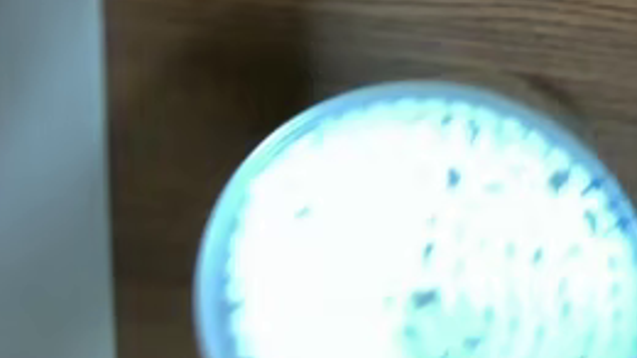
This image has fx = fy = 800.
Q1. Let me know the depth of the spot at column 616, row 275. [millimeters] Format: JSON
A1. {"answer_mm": 125}

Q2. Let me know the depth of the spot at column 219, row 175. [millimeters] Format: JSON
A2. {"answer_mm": 233}

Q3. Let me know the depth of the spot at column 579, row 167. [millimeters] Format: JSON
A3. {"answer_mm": 124}

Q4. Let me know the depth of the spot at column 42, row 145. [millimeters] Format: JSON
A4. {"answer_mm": 211}

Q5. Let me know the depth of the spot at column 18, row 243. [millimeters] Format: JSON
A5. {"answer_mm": 205}

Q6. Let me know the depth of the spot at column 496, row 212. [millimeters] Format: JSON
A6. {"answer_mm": 129}

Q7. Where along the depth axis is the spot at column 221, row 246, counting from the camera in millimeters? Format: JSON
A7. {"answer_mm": 146}

